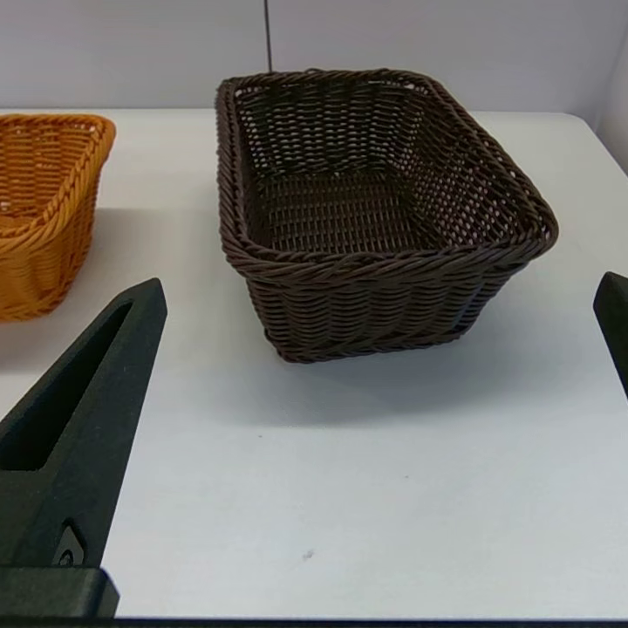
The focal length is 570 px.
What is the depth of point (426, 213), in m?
0.466
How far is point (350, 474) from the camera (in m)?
0.299
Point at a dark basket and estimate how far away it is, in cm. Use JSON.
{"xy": [385, 215], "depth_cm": 48.7}
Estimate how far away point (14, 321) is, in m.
0.396
